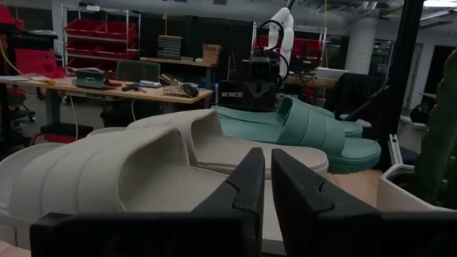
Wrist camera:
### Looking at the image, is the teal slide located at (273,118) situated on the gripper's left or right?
right

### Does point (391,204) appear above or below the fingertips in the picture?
below

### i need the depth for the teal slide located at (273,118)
46.3 centimeters

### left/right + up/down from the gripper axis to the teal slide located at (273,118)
right: 4.1 centimeters / down: 10.5 centimeters

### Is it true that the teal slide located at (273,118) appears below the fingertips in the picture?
no

